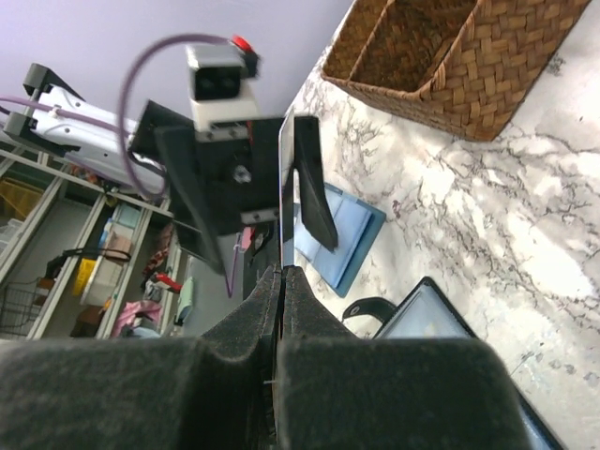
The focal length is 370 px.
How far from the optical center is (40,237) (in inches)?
94.81

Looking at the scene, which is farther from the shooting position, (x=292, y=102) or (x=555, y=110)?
(x=292, y=102)

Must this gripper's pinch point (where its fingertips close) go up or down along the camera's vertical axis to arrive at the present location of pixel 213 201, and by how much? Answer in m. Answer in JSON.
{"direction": "up", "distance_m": 0.043}

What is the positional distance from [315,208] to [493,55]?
171 millimetres

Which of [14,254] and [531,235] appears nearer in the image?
[531,235]

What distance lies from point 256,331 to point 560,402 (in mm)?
200

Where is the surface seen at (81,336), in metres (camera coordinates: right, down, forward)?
(-1.377, 0.672, 2.256)

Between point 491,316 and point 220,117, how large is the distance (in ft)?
0.85

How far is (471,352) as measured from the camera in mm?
33

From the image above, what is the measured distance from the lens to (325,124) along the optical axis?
61.4 cm

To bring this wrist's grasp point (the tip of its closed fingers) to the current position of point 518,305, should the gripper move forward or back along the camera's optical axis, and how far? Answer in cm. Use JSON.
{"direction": "forward", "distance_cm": 8.4}

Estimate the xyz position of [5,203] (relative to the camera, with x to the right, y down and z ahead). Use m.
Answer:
(-1.911, -0.153, 2.328)

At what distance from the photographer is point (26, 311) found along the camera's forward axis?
83.19 inches

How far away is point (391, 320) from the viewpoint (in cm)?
30.8

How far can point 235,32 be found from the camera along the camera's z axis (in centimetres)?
76.9

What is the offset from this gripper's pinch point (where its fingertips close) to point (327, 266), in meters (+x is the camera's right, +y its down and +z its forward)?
(0.035, 0.026, 0.282)

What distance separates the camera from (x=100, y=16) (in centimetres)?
72.5

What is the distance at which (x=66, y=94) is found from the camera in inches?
17.51

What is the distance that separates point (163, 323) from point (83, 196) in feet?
4.02

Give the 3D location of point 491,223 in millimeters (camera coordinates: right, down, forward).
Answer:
(140, -3, 271)

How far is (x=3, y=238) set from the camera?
7.123ft

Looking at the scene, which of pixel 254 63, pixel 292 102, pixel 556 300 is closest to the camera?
pixel 556 300

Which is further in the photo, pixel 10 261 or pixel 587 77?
pixel 10 261

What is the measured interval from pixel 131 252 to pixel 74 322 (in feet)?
1.79

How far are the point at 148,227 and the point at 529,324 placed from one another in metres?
3.04

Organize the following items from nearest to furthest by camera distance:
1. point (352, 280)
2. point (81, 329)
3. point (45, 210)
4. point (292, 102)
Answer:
1. point (352, 280)
2. point (292, 102)
3. point (81, 329)
4. point (45, 210)

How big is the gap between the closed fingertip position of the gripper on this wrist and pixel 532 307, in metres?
0.17
